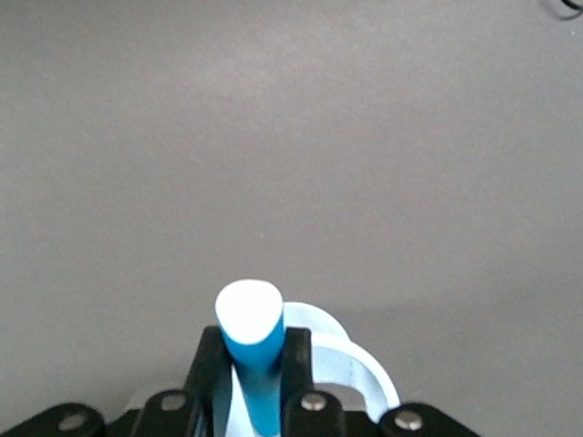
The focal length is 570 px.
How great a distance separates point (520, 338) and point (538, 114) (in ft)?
0.49

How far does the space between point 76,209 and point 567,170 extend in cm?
32.1

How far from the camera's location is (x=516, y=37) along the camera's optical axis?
37.4 centimetres

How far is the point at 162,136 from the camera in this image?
0.35 meters

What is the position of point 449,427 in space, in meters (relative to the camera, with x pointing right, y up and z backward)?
(0.031, -0.040, -0.114)

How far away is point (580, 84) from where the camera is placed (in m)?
0.38

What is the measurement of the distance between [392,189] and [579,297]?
14.7cm

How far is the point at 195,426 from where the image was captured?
0.12 meters

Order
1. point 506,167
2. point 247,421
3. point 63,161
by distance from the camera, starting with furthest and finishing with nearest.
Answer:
point 506,167
point 63,161
point 247,421

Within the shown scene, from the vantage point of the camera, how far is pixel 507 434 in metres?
0.38

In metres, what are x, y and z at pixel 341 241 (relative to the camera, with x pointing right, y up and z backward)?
(0.031, -0.014, -0.364)

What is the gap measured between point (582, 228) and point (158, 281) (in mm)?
281

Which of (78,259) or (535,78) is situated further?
(535,78)

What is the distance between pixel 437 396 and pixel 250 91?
23.0cm

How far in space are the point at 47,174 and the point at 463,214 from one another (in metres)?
0.27

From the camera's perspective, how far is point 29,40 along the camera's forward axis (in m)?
0.34

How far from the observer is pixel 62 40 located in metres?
0.34

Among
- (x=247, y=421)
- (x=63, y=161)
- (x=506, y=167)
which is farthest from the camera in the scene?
(x=506, y=167)

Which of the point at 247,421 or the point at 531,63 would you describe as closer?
the point at 247,421

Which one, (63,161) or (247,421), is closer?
(247,421)

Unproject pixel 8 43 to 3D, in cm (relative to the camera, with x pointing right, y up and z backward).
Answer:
(-17.5, 10.8, -33.5)

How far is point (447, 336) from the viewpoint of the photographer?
14.75 inches

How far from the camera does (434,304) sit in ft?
1.22
